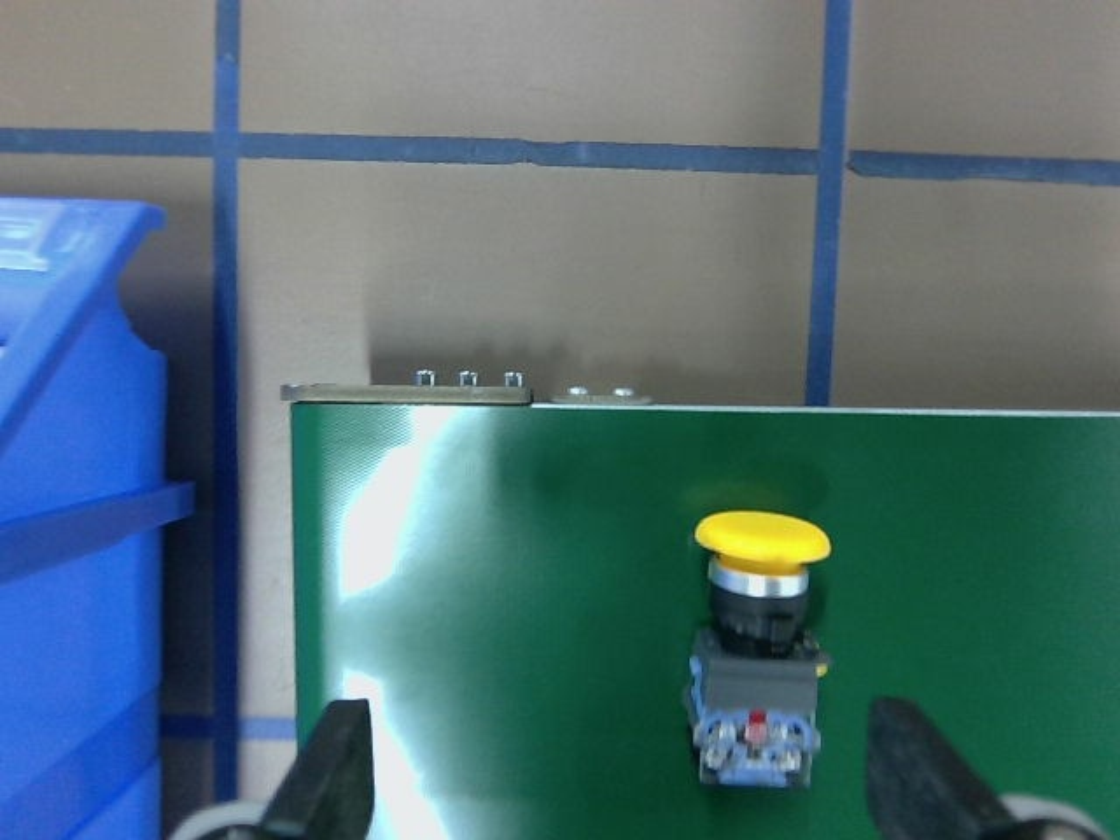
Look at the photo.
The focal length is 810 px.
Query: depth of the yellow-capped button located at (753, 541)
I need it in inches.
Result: approximately 10.0 in
